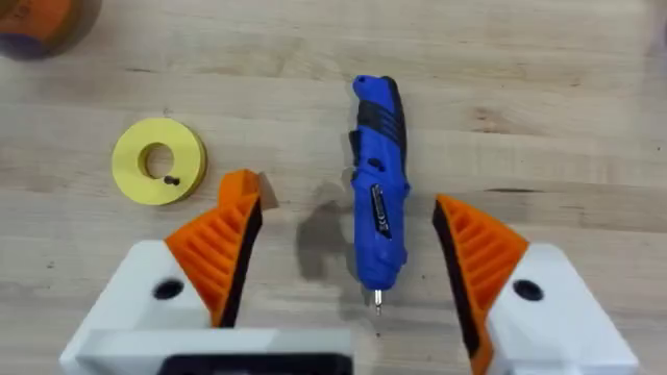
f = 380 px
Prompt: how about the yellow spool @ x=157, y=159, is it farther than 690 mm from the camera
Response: No

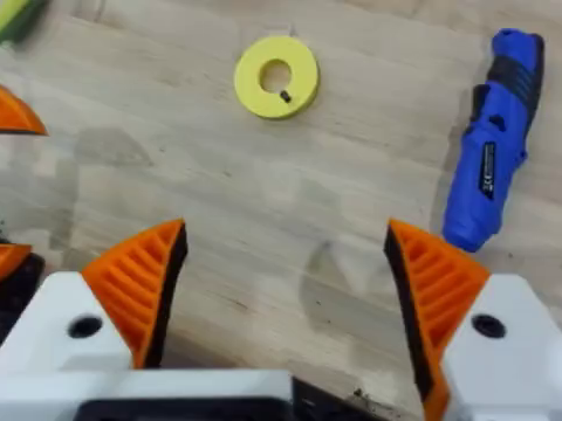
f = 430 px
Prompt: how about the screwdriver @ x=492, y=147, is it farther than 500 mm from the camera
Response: No

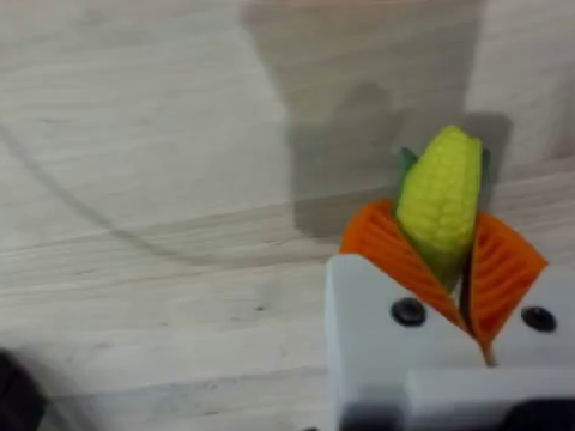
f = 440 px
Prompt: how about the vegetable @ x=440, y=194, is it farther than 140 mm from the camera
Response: Yes

